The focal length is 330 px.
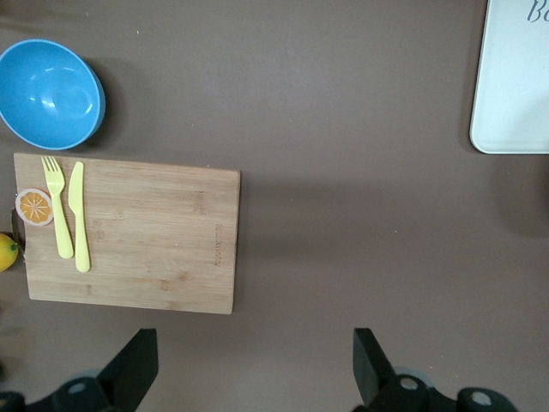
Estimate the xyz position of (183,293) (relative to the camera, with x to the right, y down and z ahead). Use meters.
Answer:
(-0.152, 0.136, 0.535)

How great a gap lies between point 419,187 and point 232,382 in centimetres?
46.4

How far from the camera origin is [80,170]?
482 mm

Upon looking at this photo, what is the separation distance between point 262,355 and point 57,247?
380mm

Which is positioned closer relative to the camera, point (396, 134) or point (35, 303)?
point (396, 134)

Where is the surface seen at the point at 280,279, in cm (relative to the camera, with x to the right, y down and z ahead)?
(0.5, 11.4, 54.6)

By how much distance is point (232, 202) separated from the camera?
49.9 cm

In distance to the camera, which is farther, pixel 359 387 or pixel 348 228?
pixel 348 228

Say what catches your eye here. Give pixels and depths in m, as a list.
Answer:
- board [147, 233]: 0.509 m

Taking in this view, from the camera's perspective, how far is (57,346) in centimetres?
57.0

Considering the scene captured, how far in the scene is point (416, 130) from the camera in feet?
1.62

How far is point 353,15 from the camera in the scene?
45.4cm

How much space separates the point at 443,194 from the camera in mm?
517

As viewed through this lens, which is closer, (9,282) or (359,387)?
(359,387)

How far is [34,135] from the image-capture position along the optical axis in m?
0.44

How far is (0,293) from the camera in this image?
54.5 cm

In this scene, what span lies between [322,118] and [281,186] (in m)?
0.12

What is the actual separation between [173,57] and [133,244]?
28.2 cm
